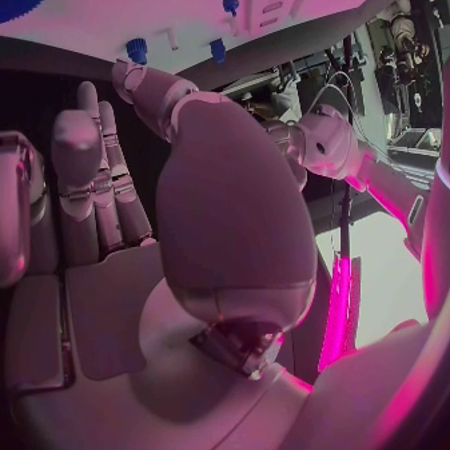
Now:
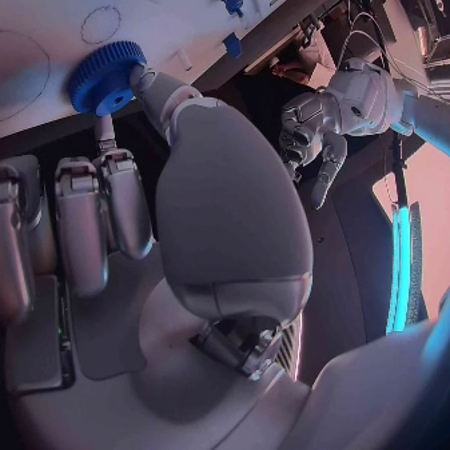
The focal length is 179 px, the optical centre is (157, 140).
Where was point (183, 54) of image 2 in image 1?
[173, 33]
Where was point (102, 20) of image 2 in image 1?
out of view
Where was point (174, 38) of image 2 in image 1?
[169, 11]
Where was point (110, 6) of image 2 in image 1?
out of view
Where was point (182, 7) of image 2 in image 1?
out of view
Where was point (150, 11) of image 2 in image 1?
out of view
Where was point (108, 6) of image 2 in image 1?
out of view
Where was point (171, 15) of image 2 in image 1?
out of view
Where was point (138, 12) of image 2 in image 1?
out of view
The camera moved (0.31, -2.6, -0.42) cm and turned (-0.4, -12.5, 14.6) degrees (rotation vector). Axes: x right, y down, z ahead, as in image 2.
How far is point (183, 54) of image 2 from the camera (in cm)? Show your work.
In image 1: (173, 33)
Lens distortion: too large to triangulate
Estimated depth ≈ 16.9 cm
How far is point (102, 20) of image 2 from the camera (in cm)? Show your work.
In image 1: out of view, so can't triangulate
Estimated depth ≈ 8.3 cm
